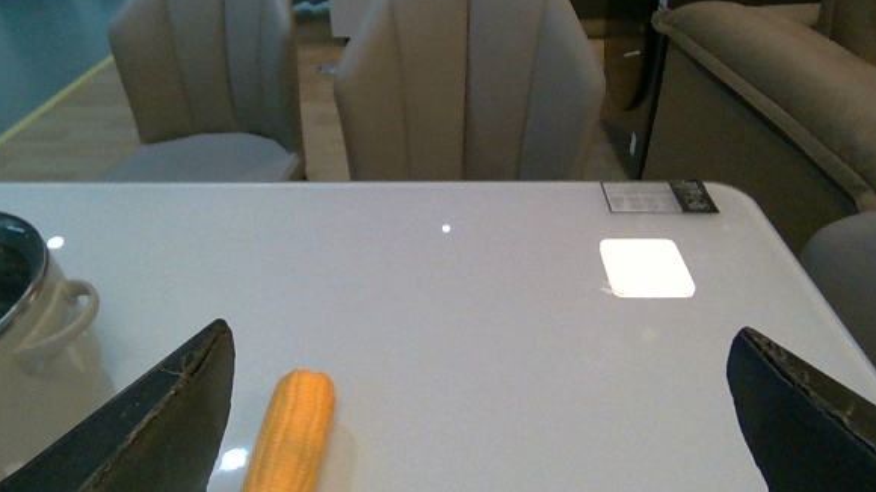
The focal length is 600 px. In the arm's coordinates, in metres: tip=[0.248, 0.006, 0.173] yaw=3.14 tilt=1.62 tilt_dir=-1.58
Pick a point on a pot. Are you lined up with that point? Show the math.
Pot: pixel (26, 376)
Where the gripper would land if lowered vertically: below the image
Gap right in the image ~ -0.290 m
Gap up in the image ~ 0.233 m
Image right, in the arm's axes = (cos(yaw), sin(yaw)) = (cos(3.14), sin(3.14)) = (-1.000, 0.002)
Image up, in the arm's axes = (-sin(yaw), cos(yaw)) = (-0.002, -1.000)
Move = gap right * image right + gap up * image up = -0.290 * (-1.000, 0.002) + 0.233 * (-0.002, -1.000) = (0.290, -0.234) m
New position = tip + move = (0.248, 0.006) + (0.290, -0.234) = (0.538, -0.228) m
Distance to move = sqrt(0.290**2 + (-0.234)**2) = 0.373 m
Lined up (within 0.02 m)? 0.373 >= 0.02, so no
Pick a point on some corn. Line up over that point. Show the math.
Corn: pixel (290, 445)
Where the gripper would land if lowered vertically: below the image
Gap right in the image ~ -0.113 m
Gap up in the image ~ 0.219 m
Image right, in the arm's axes = (cos(yaw), sin(yaw)) = (cos(3.14), sin(3.14)) = (-1.000, 0.002)
Image up, in the arm's axes = (-sin(yaw), cos(yaw)) = (-0.002, -1.000)
Move = gap right * image right + gap up * image up = -0.113 * (-1.000, 0.002) + 0.219 * (-0.002, -1.000) = (0.113, -0.219) m
New position = tip + move = (0.248, 0.006) + (0.113, -0.219) = (0.361, -0.213) m
Distance to move = sqrt(0.113**2 + (-0.219)**2) = 0.246 m
Lined up already (within 0.02 m)? 0.246 >= 0.02, so no
